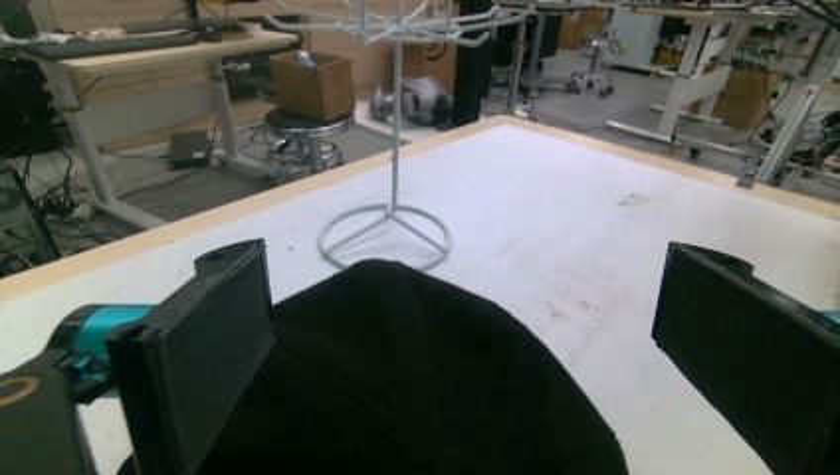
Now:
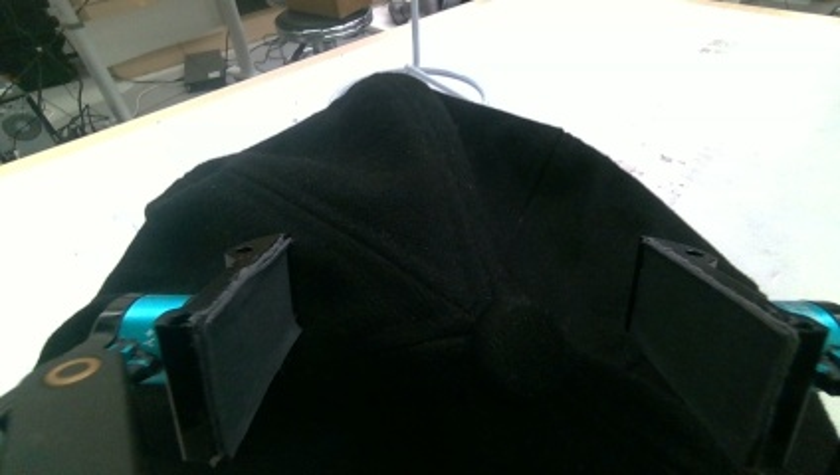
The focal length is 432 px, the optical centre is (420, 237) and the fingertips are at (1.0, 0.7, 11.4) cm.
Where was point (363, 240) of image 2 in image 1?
[364, 405]
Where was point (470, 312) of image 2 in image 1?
[426, 456]
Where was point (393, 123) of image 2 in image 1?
[381, 316]
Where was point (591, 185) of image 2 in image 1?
[513, 349]
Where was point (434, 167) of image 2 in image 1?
[407, 356]
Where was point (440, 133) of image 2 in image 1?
[411, 326]
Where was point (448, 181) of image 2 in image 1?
[416, 365]
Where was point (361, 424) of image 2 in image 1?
out of view
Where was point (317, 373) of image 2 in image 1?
out of view
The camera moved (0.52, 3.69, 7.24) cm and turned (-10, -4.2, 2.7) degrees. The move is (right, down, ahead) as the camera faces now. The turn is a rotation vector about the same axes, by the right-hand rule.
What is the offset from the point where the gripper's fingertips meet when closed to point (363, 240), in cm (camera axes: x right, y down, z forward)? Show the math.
Same point in image 1: (364, 405)
Lens distortion: small
Without the rotation = (364, 405) rotated by (10, 4.2, -2.7) degrees = (404, 324)
Disparity in y = 324 − 240 = 84 px
Pixels from centre = 324 − 237 = 87 px
Depth = (focal length × move down − pixels from centre × move ahead) ÷ disparity = (432 × 3.69 − 87 × 7.24) ÷ 84 = (1594.08 − 629.88) ÷ 84 = 964.2 ÷ 84 = 11.5 cm
Right of the camera = (x − centre x) × depth ÷ focal length = (363 − 420) × 11.5 ÷ 432 = -1.5 cm
Down from the camera = (y − centre y) × depth ÷ focal length = (240 − 237) × 11.5 ÷ 432 = 0.1 cm
Offset = (right, down, depth) − fingertips = (-1.5, 0.1, 11.5) − (1.0, 0.7, 11.4) = (-2.5, -0.6, 0.1) cm
Is that point where the fingertips would close? maybe
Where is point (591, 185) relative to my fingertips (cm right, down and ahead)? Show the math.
Same point in image 1: (513, 349)
Lens distortion: small
Without the rotation = (513, 349) rotated by (10, 4.2, -2.7) degrees = (547, 267)
Disparity in y = 267 − 185 = 82 px
Pixels from centre = 267 − 237 = 30 px
Depth = (focal length × move down − pixels from centre × move ahead) ÷ disparity = (432 × 3.69 − 30 × 7.24) ÷ 82 = (1594.08 − 217.2) ÷ 82 = 1376.88 ÷ 82 = 16.8 cm
Right of the camera = (x − centre x) × depth ÷ focal length = (591 − 420) × 16.8 ÷ 432 = 6.7 cm
Down from the camera = (y − centre y) × depth ÷ focal length = (185 − 237) × 16.8 ÷ 432 = -2.0 cm
Offset = (right, down, depth) − fingertips = (6.7, -2.0, 16.8) − (1.0, 0.7, 11.4) = (5.7, -2.7, 5.4) cm
Is that point where the fingertips would close? no
